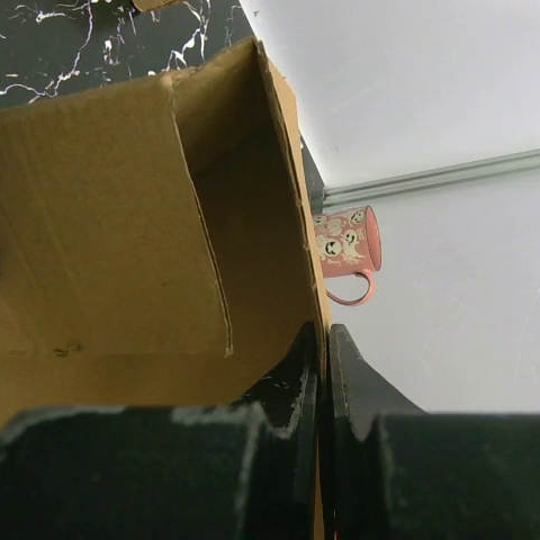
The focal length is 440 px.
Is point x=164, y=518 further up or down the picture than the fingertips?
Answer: down
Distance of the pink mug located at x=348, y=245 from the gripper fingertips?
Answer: 405 mm
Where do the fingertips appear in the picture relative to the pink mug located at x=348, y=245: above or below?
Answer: below
